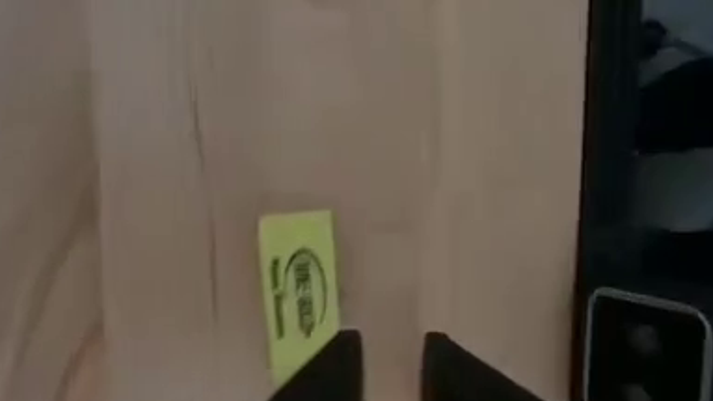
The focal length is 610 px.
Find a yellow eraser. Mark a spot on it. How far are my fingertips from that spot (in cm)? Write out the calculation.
Where the fingertips would meet: at (400, 368), depth: about 11.0 cm
Yellow eraser: at (296, 248), depth: about 17.4 cm
Forward = object depth - fingertip depth = 17.4 - 11.0 = 6.4 cm
Right of the fingertips: about -2.4 cm
Down from the fingertips: about -2.3 cm
Total distance = sqrt(forward^2 + right^2 + down^2) = sqrt(6.4^2 + (-2.4)^2 + (-2.3)^2) = 7.2 cm
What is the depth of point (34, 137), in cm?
15.2
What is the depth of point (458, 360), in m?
0.092
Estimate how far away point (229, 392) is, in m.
0.174
